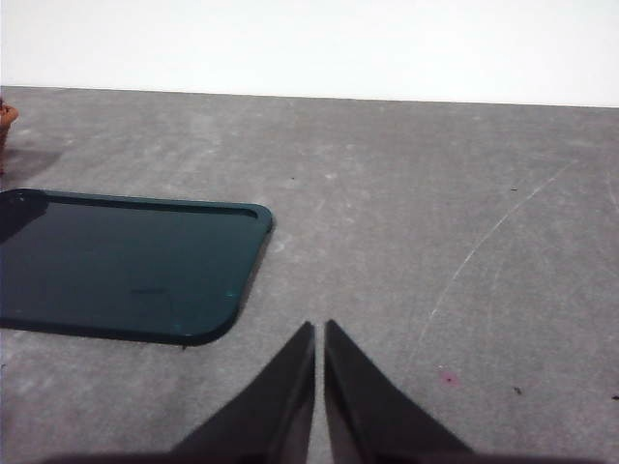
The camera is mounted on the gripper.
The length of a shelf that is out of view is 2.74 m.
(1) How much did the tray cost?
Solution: The photo can't tell us that.
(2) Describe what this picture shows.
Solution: A dark green tray with rounded corners lies on a worn grey surface, with part of an orange-brown object at the left edge and a dark gripper at the bottom.
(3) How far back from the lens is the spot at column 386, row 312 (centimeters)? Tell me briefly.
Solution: 29.4 centimetres, roughly.
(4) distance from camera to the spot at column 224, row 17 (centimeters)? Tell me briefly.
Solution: Around 64.3 centimetres.
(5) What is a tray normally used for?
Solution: Holding or carrying things.
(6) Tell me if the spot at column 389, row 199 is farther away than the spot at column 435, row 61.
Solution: no
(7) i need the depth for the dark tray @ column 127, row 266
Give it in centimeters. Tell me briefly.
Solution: The camera is 32.9 centimetres from the dark tray @ column 127, row 266.
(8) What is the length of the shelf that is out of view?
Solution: The shelf is 2.74 m long.
